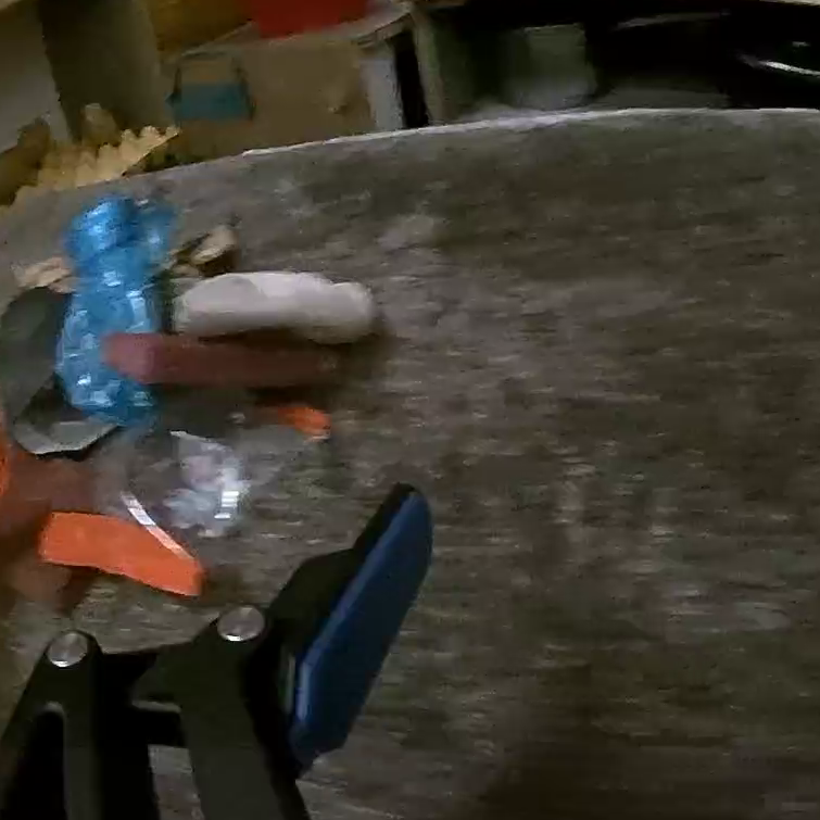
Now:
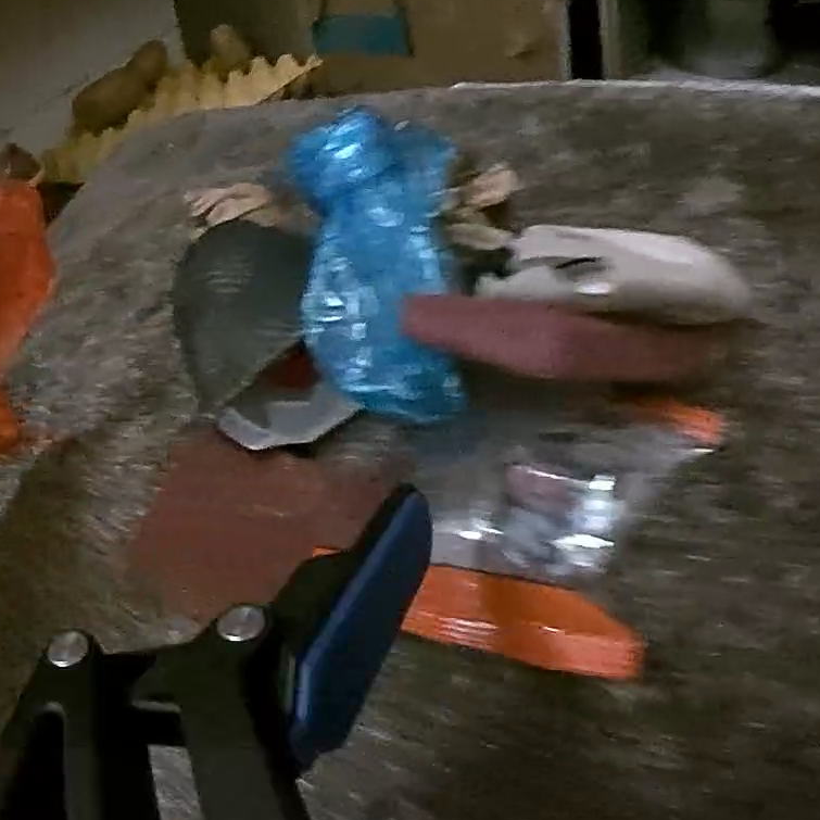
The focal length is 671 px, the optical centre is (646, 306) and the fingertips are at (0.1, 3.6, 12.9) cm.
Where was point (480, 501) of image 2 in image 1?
[170, 485]
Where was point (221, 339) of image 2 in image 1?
[16, 377]
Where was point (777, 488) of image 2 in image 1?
[365, 471]
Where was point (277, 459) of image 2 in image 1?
[57, 462]
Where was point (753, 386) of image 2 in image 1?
[375, 390]
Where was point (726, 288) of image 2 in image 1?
[316, 310]
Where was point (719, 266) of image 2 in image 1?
[332, 293]
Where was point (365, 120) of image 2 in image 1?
[110, 204]
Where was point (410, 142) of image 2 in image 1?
[148, 216]
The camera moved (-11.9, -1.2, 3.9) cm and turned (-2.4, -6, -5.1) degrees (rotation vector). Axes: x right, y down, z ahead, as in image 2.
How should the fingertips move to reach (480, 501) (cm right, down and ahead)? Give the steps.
Same point in image 1: (170, 485)
Lens distortion: too large to triangulate
Depth ≈ 18.7 cm
Right of the camera ≈ -4.9 cm
Down from the camera ≈ 5.7 cm
Offset = (right, down, depth) - fingertips = (-4.9, 5.7, 18.7) - (0.1, 3.6, 12.9) = (-5.0, 2.1, 5.8) cm
Between the fingers? no
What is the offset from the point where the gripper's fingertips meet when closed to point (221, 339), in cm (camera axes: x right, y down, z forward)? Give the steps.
Same point in image 1: (16, 377)
Lens distortion: too large to triangulate
Depth ≈ 17.7 cm
Right of the camera ≈ -13.2 cm
Down from the camera ≈ 1.0 cm
Offset = (right, down, depth) - fingertips = (-13.2, 1.0, 17.7) - (0.1, 3.6, 12.9) = (-13.3, -2.6, 4.8) cm
Between the fingers? no
